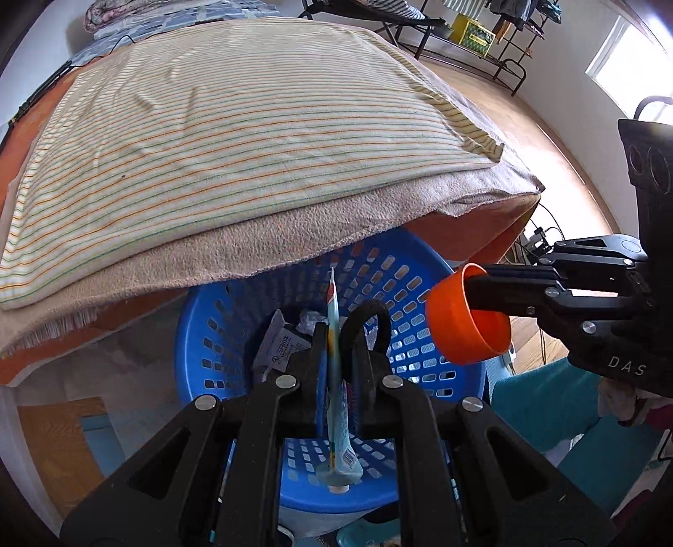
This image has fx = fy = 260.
Relative to the camera, the fuzzy beige blanket located at [260, 235] sits at a depth of 0.137 metres.
The camera's distance to the pouch located at [336, 399] comes out to 0.096 metres.
The direct distance between the fuzzy beige blanket located at [260, 235] and the surface at [427, 317] works out to 0.095 metres.
The pouch located at [336, 399] and the surface at [330, 84] sit about 0.274 metres from each other.
By my estimate, the blue basket located at [420, 269] is 0.242 metres from the camera.
The distance from the surface at [247, 237] to the blue basket located at [420, 269] is 0.169 metres.
Comparing the surface at [254, 396] and the surface at [455, 373], the more distant object is the surface at [455, 373].
